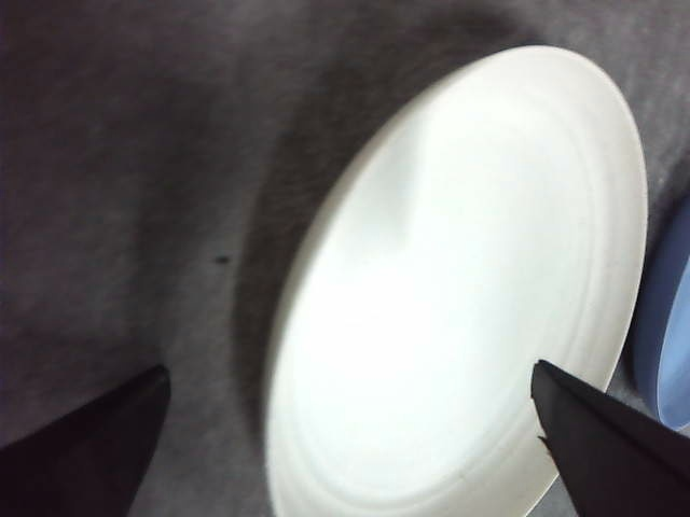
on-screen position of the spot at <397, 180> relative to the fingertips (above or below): above
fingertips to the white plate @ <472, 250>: 9.3 cm
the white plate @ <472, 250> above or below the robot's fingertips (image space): above
